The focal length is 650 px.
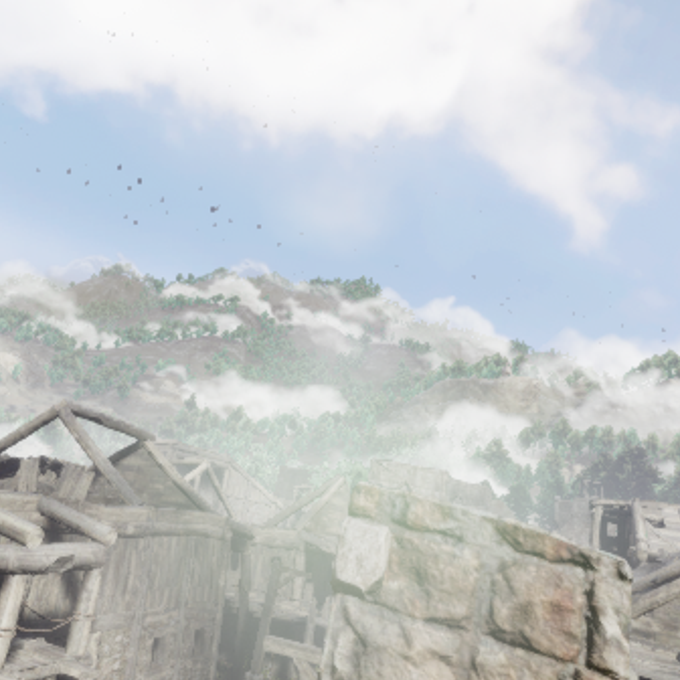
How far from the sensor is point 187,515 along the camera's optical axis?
23.1 m

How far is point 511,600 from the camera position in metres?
3.00

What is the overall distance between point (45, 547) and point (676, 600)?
1709cm

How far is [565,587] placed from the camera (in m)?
2.95

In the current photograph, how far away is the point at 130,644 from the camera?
66.4ft

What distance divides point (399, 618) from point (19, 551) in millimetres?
13021

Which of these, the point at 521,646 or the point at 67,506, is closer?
the point at 521,646

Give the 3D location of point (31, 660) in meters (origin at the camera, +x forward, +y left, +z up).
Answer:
(14.34, 6.47, -6.66)

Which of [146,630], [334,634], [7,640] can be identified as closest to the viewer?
[334,634]

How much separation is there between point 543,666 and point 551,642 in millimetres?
101

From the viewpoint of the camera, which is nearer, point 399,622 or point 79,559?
point 399,622

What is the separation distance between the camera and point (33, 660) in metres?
14.4

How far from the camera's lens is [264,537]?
32.4 m

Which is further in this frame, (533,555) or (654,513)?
(654,513)

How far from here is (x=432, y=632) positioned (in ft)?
10.0

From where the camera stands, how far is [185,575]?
75.1ft

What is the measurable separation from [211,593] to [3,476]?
9225mm

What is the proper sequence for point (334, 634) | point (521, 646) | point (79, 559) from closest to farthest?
1. point (521, 646)
2. point (334, 634)
3. point (79, 559)

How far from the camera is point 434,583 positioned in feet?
10.2

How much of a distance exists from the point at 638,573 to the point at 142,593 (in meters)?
21.8

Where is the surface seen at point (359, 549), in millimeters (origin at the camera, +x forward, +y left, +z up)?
(3217, -92, -990)

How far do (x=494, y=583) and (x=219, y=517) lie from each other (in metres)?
23.2

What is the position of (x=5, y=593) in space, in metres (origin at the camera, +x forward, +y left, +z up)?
(13.66, 6.76, -5.07)
